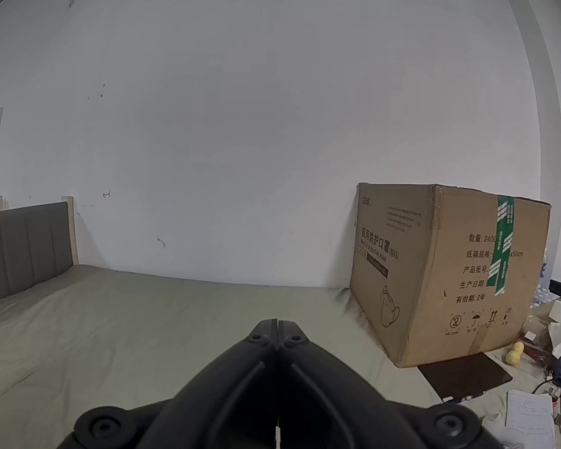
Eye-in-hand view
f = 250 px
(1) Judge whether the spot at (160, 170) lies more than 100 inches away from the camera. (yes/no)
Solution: No
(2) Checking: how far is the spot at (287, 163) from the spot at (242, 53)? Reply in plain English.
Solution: The Euclidean distance from the spot at (287, 163) to the spot at (242, 53) measures 23.0 inches.
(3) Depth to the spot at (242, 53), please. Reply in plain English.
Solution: Along the camera's viewing axis, the spot at (242, 53) is 39.3 inches out.
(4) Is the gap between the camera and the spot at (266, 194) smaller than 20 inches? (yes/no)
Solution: No
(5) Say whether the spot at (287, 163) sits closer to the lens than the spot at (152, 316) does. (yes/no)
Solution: No
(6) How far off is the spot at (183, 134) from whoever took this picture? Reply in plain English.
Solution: The spot at (183, 134) is at a depth of 41.7 inches.
